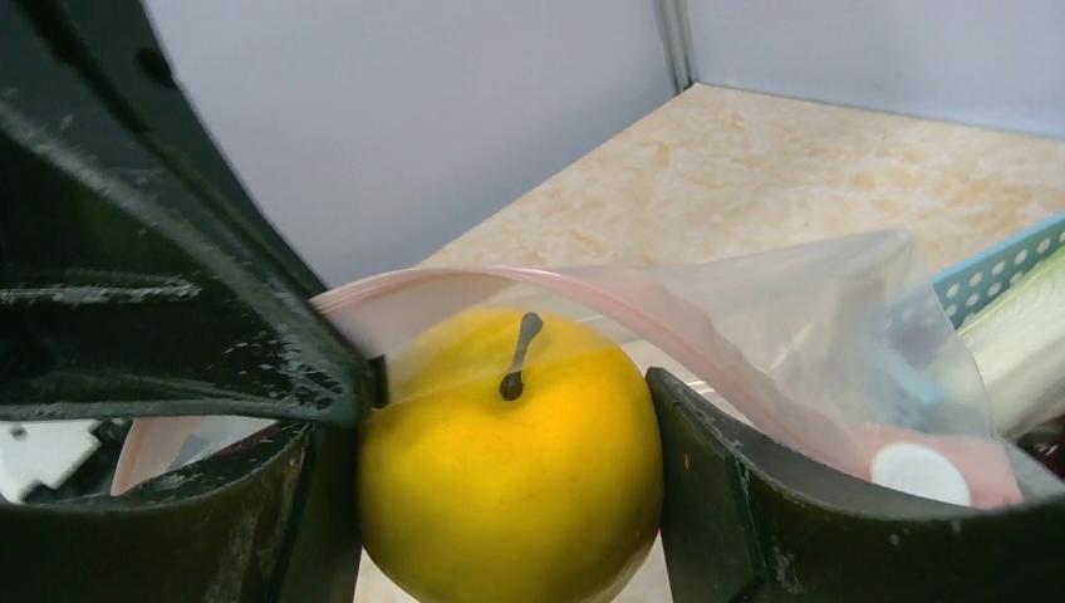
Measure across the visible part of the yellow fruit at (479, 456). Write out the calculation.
Real size ≈ 6.1 cm
Edges: (361, 456), (661, 456)
Apparent size = 661 - 361 = 300 px
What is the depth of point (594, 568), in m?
0.101
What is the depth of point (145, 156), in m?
0.093
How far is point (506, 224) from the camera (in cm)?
67.3
